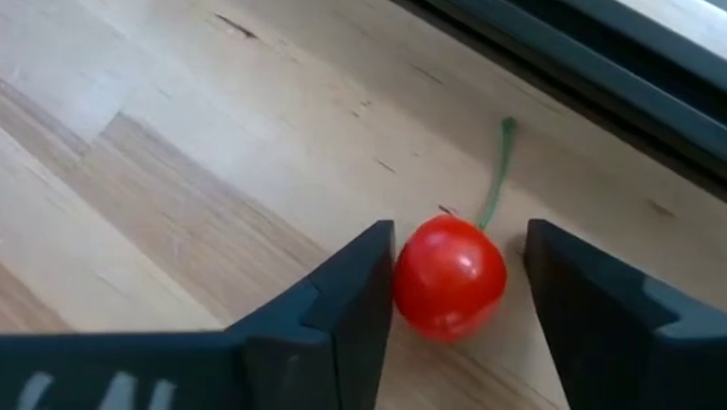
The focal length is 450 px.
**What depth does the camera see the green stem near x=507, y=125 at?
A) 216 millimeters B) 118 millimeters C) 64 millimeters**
B

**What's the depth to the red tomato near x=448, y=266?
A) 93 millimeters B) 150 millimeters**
A

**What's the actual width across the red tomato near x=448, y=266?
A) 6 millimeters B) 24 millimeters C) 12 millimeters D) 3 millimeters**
B

